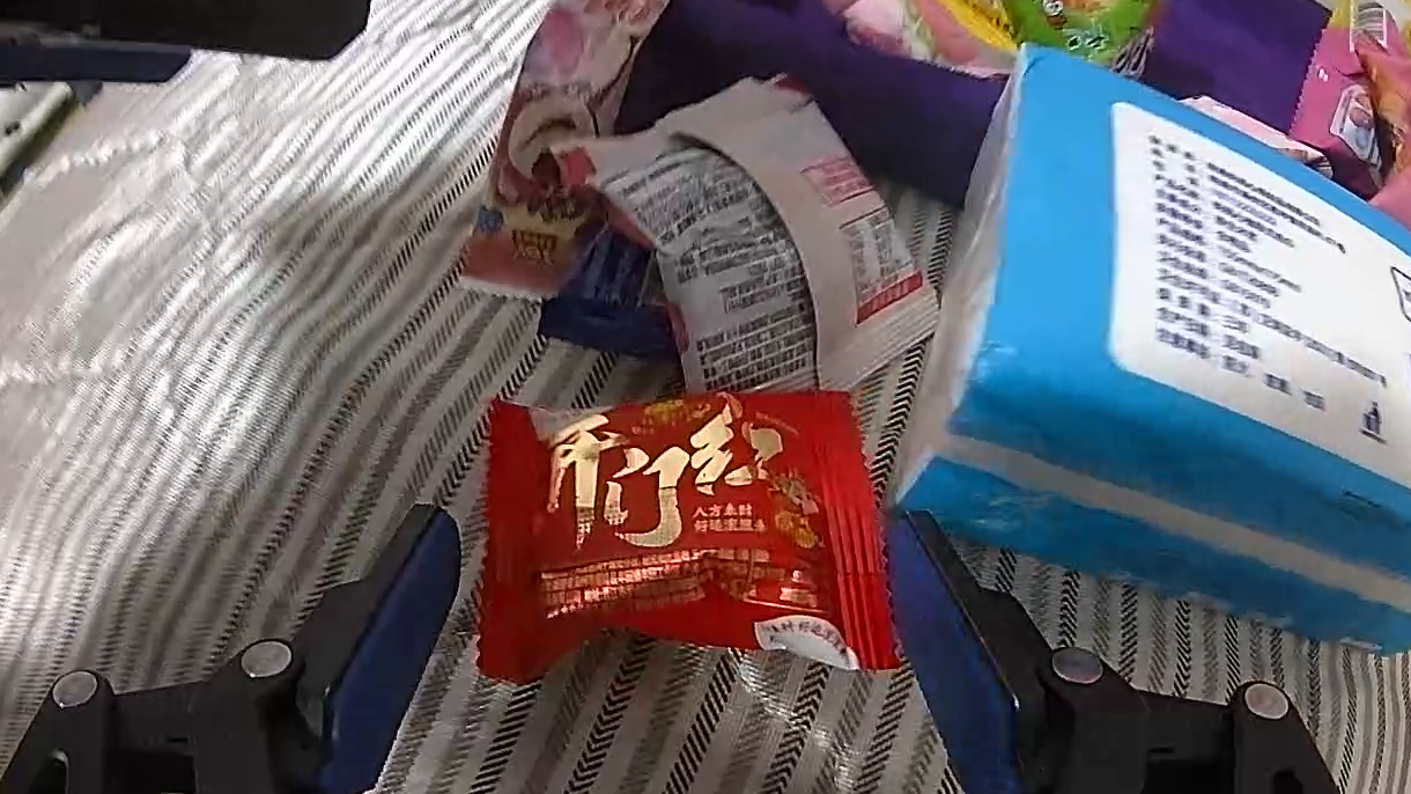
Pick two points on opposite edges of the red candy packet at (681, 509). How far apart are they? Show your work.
Physical size ~ 4.0 cm
Opposite edges: (677, 398), (686, 643)
Size in the image = sqrt((686 - 677)**2 + (643 - 398)**2) = 245 px
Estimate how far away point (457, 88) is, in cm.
21.4
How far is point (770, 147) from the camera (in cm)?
14.1
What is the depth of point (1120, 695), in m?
0.063
